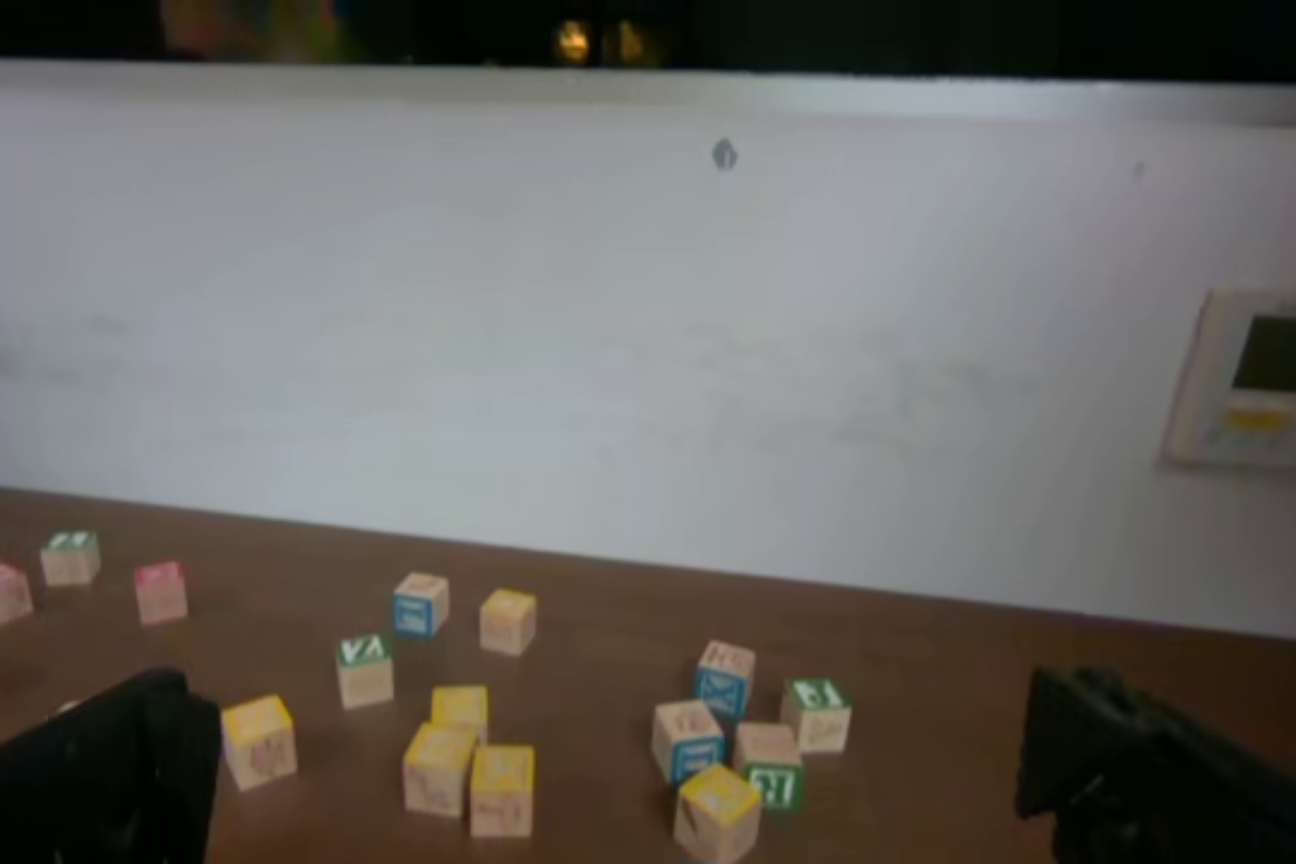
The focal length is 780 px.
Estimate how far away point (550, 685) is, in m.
0.510
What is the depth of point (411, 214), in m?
0.622
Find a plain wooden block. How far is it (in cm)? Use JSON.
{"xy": [438, 754], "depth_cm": 39.8}
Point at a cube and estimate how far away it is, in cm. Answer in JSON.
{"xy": [258, 721], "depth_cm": 41.5}
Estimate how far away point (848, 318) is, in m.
0.587
